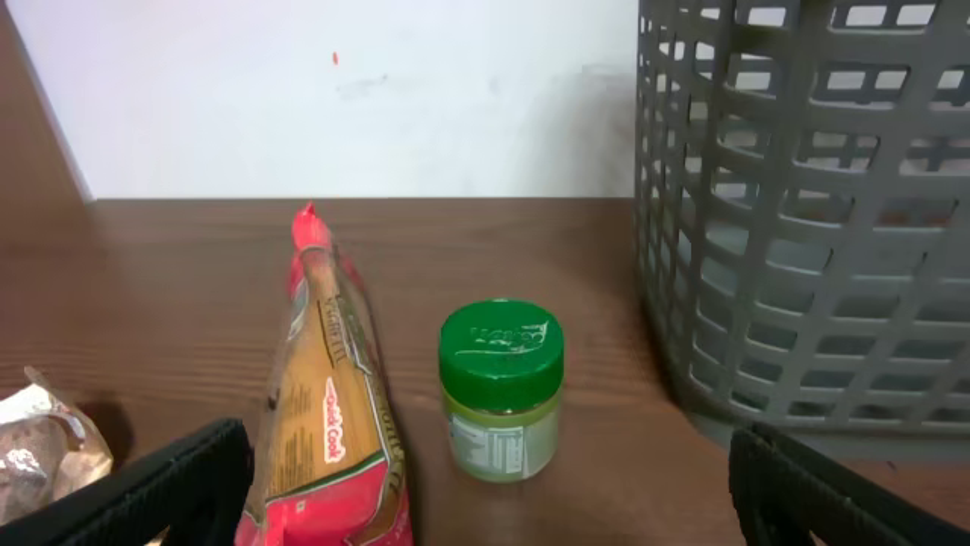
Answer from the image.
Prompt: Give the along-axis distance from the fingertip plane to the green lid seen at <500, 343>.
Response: To be level with the green lid seen at <500, 343>, the gripper must still advance 138mm.

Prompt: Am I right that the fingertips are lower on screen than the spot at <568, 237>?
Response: Yes.

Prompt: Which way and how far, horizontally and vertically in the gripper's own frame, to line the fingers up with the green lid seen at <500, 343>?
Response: To center the green lid seen at <500, 343> on the tool axis, the gripper moves 7mm to the right and 69mm down.

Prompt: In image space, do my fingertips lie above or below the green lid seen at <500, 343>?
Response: The fingertips appear below the green lid seen at <500, 343> in the image.

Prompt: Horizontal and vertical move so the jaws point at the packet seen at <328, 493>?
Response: To face the packet seen at <328, 493> head-on, the hand should translate 73mm to the left and 119mm down.

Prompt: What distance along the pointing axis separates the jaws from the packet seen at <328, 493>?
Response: To be level with the packet seen at <328, 493>, the gripper must still advance 88mm.

